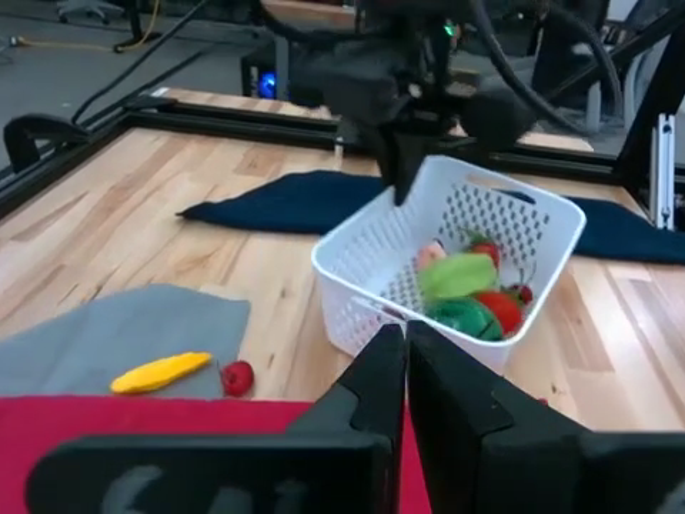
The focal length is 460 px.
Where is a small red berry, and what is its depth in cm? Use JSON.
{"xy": [234, 377], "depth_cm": 31.9}
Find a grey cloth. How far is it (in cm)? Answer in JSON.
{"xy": [112, 336], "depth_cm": 33.8}
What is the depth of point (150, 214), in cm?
48.8
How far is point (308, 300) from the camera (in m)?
0.40
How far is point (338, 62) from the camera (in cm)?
29.1
